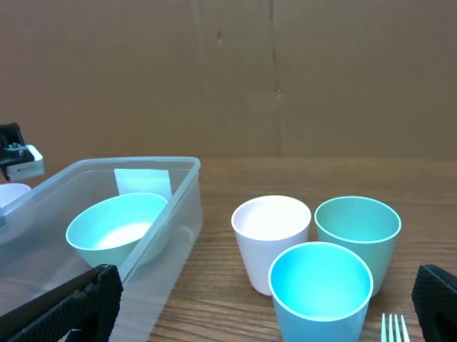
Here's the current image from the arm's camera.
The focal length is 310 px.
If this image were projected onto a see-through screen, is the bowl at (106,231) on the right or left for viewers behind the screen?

right

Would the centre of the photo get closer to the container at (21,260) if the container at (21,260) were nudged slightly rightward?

yes

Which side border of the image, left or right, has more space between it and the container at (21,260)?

right

